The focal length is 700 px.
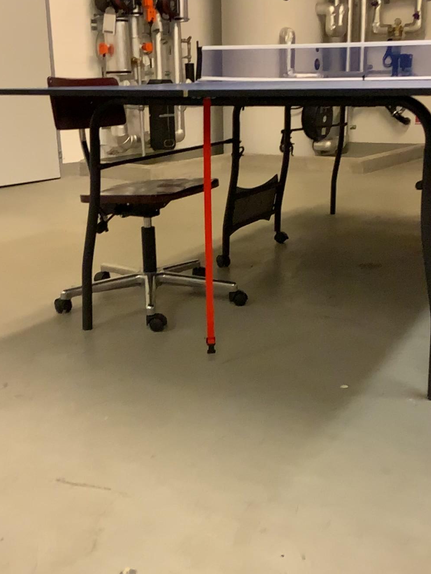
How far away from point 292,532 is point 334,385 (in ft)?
2.07

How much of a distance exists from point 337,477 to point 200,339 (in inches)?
31.5

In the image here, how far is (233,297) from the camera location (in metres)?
2.53

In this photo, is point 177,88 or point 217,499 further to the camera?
point 177,88

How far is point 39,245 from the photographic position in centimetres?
339

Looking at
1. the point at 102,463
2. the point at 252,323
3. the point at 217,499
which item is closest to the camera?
the point at 217,499

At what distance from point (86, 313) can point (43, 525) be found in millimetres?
1078

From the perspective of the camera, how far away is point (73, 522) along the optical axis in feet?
4.16

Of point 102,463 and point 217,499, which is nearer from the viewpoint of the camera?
point 217,499

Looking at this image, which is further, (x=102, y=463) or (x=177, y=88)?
(x=177, y=88)

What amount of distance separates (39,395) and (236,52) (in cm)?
184

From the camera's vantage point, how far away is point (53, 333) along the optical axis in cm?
221

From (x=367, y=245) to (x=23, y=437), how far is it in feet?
6.86

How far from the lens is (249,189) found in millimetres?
3119

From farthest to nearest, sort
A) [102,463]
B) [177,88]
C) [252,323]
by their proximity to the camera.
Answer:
[252,323] > [177,88] > [102,463]

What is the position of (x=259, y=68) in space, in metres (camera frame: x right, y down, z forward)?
(0.18, -0.92, 2.89)

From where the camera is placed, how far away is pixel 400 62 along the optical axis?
2.63 m

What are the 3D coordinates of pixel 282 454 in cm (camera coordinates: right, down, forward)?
(14, 36, 149)

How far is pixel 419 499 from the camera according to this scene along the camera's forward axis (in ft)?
4.28

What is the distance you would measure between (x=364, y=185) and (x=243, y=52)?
1.95 metres

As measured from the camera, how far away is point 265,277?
9.10ft

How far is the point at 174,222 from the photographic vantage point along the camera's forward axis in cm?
321

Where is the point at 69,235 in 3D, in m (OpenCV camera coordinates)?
(-0.75, -0.27, 3.58)
